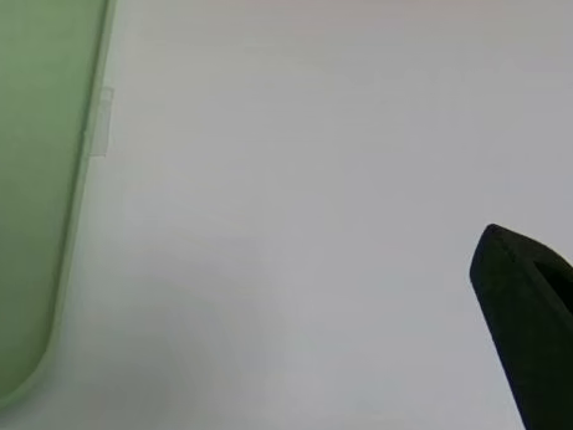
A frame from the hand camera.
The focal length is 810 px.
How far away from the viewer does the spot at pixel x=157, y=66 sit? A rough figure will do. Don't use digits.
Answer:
thirty-four centimetres
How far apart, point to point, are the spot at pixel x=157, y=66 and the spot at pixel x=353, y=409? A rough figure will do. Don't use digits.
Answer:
sixteen centimetres
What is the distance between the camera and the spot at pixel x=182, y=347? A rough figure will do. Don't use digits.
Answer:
thirty centimetres
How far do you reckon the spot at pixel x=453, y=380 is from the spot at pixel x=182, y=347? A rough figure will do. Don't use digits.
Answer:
ten centimetres
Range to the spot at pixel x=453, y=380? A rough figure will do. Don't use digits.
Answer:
thirty-one centimetres
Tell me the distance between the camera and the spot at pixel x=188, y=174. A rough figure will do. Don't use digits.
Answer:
thirty-two centimetres
